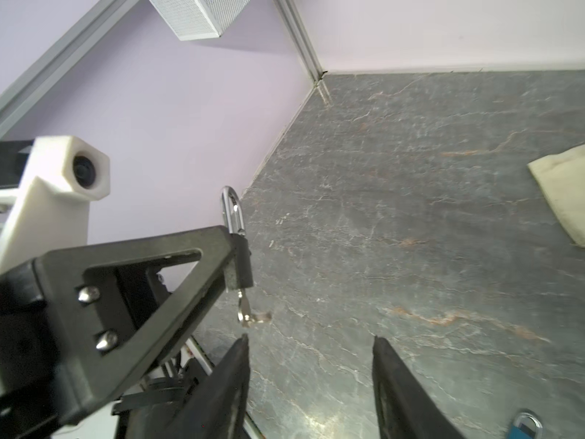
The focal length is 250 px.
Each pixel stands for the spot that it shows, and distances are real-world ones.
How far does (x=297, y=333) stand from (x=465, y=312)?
0.248 metres

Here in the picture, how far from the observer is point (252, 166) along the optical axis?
679 millimetres

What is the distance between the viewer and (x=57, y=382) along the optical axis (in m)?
0.108

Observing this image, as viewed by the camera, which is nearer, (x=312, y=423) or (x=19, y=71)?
(x=312, y=423)

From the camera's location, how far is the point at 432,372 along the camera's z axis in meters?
0.302

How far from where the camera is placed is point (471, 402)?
27.2 centimetres

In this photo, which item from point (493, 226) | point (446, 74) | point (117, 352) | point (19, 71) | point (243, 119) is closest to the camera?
point (117, 352)

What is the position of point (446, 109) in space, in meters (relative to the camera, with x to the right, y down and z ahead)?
(0.301, -0.200, 0.451)

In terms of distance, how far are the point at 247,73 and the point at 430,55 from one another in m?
0.427

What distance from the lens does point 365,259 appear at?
40.8 centimetres

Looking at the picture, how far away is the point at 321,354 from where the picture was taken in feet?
1.248

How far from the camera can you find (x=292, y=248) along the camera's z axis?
49.5cm

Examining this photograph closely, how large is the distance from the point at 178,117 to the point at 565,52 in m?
0.721

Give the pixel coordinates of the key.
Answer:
(245, 308)

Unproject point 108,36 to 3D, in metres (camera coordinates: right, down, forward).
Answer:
(-0.309, -0.290, 0.432)

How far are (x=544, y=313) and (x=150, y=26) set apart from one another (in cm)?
73.3

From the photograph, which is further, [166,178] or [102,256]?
[166,178]

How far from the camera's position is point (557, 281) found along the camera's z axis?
274 mm
